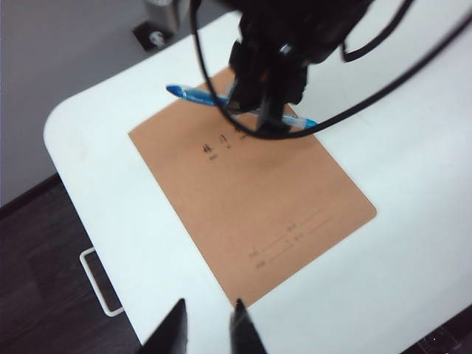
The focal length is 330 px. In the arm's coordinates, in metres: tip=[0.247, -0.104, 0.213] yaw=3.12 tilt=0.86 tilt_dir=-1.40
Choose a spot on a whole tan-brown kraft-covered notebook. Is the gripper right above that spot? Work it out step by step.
Whole tan-brown kraft-covered notebook: at (251, 195)
Where the gripper would land: (287, 299)
Offset right in the picture: about -0.037 m
Offset up in the picture: about 0.109 m
Picture right, in the arm's axes = (cos(yaw), sin(yaw)) = (cos(3.12), sin(3.12)) = (-1.000, 0.022)
Picture up, in the arm's axes = (-sin(yaw), cos(yaw)) = (-0.022, -1.000)
Move = offset right * picture right + offset up * picture up = -0.037 * (-1.000, 0.022) + 0.109 * (-0.022, -1.000) = (0.035, -0.110) m
Goal = tip + move = (0.247, -0.104) + (0.035, -0.110) = (0.282, -0.214) m
Distance to move = sqrt(0.035^2 + (-0.110)^2) = 0.115 m
Lined up (within 0.02 m)? 0.115 >= 0.02, so no
